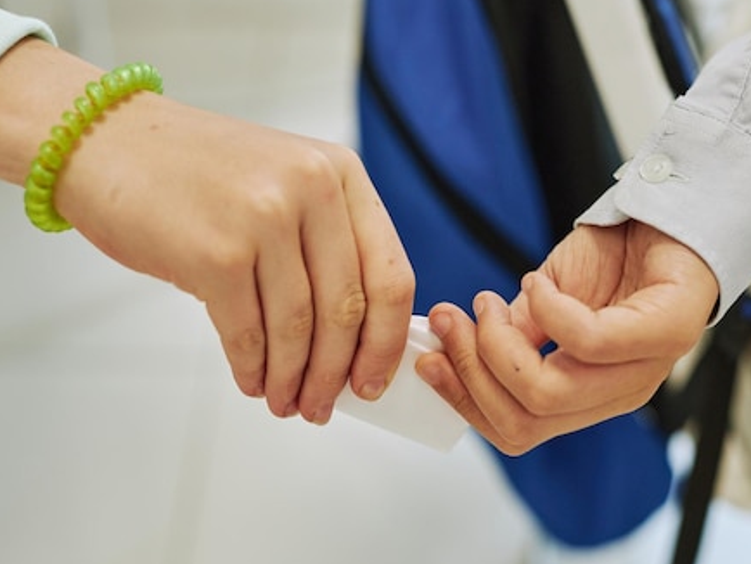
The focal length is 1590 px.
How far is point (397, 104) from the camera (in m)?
0.72
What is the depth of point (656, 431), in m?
0.74
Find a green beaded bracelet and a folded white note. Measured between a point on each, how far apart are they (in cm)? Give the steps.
Green beaded bracelet: at (73, 134), depth ≈ 49.1 cm
Folded white note: at (410, 398), depth ≈ 55.3 cm
Gap across the image ≈ 13.5 cm
Depth gap = 55.3 - 49.1 = 6.2 cm
Straight-line distance = √(gap across the image² + depth gap²) = √(13.5² + 6.2²) = 14.9 cm
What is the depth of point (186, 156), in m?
0.48
